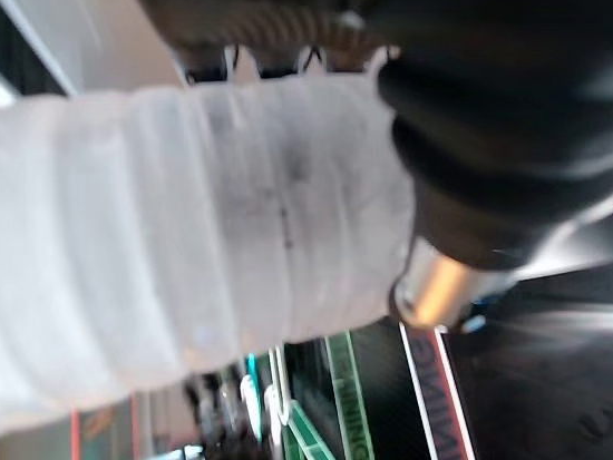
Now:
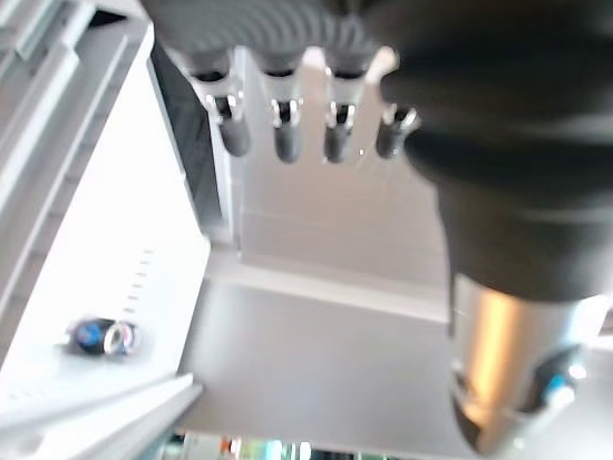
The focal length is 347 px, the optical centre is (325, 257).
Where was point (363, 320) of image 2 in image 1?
hidden
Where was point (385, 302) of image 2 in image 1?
hidden
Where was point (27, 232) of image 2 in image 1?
out of view
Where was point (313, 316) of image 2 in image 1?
hidden
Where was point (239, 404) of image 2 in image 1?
hidden
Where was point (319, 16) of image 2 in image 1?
on the gripper
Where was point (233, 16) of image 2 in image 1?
on the gripper
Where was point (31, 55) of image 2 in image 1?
out of view
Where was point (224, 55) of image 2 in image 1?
on the gripper
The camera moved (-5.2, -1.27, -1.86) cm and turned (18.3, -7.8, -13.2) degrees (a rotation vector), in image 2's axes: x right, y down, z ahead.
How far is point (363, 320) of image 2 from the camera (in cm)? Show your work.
Match in image 1: hidden, so can't triangulate
Estimated depth ≈ 84.4 cm
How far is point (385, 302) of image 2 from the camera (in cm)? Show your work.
Match in image 1: hidden, so can't triangulate
Estimated depth ≈ 86.6 cm
